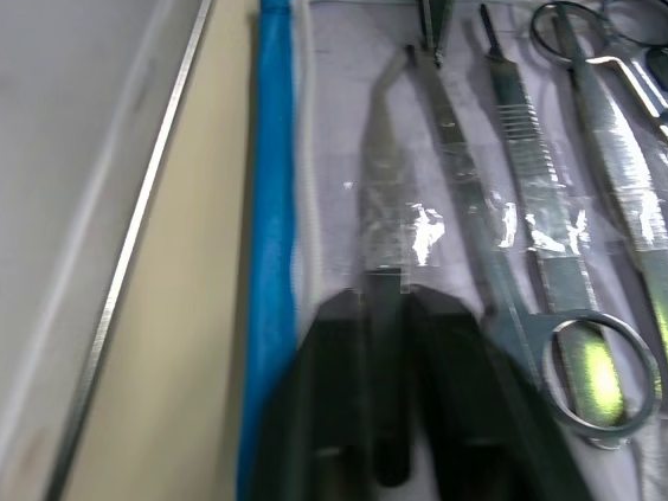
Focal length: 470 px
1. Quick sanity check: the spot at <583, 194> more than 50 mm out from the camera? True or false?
true
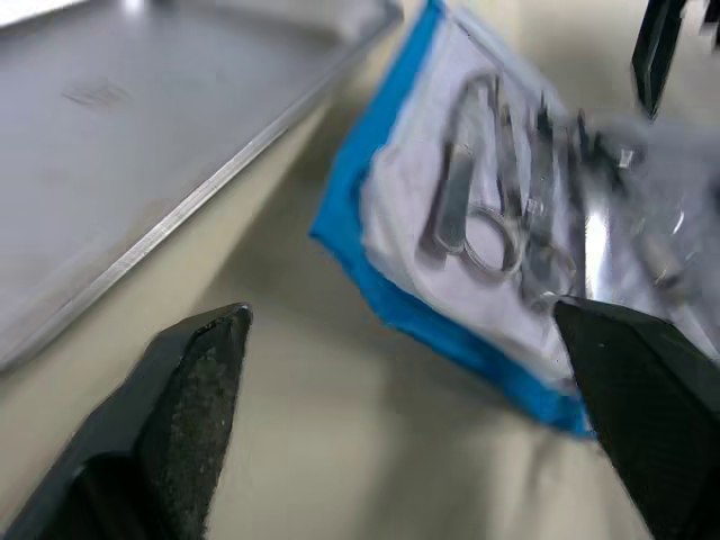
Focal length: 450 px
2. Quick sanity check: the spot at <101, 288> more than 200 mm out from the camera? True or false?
false
